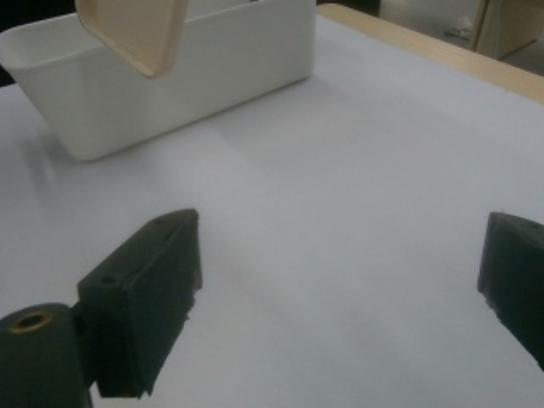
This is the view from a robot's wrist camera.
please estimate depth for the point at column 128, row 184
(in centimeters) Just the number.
32
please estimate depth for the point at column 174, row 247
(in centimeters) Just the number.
9
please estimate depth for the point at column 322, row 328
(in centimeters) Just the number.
21
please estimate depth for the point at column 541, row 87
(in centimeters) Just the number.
38
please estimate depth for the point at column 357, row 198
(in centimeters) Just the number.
28
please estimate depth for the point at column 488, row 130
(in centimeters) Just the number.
31
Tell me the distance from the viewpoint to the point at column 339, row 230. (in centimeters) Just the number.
26
